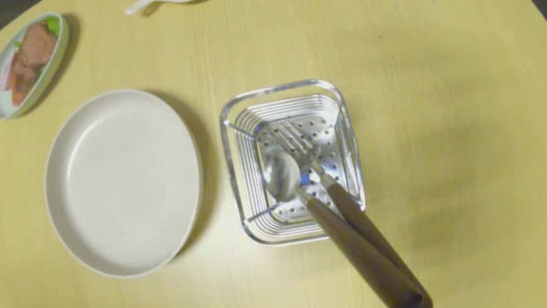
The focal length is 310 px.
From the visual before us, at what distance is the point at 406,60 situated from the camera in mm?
278

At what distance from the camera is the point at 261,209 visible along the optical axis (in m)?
0.274

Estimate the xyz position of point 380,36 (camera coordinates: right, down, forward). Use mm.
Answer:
(104, -144, 285)

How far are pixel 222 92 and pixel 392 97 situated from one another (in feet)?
0.523

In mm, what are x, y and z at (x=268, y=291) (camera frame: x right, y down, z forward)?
(-5, 148, 267)

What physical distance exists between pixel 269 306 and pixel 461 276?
0.199 metres

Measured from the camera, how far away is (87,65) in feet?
1.096

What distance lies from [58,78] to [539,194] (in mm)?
597

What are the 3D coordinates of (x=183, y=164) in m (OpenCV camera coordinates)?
(-0.084, 0.009, 0.283)

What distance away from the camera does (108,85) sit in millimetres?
323

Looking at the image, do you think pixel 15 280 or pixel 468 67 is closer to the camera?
pixel 468 67

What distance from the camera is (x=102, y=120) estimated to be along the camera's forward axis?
308 mm

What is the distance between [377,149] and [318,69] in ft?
0.335

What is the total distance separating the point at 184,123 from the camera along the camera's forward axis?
0.881 feet

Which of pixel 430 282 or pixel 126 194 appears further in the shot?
pixel 126 194

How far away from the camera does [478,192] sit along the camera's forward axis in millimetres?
254

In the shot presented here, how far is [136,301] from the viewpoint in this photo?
282 mm

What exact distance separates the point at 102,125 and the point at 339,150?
0.813ft

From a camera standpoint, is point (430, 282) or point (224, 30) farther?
point (224, 30)

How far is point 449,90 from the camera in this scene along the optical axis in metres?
0.269

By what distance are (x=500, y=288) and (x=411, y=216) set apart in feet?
0.483
